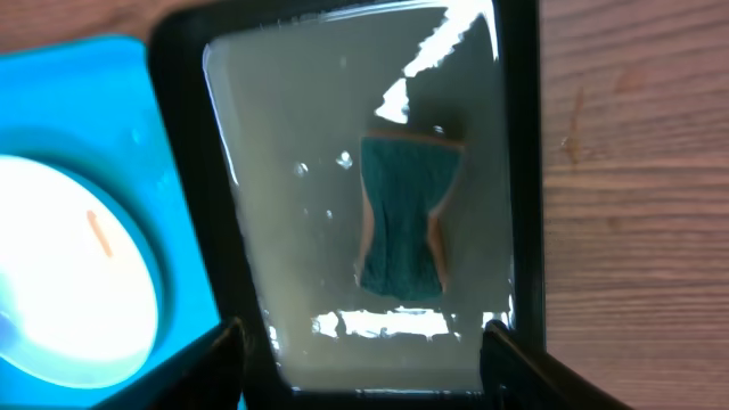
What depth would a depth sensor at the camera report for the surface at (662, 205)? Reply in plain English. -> That's 20.3 centimeters.
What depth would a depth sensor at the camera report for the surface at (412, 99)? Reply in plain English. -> That's 20.7 centimeters.
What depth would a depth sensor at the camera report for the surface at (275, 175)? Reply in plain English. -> That's 23.4 centimeters.
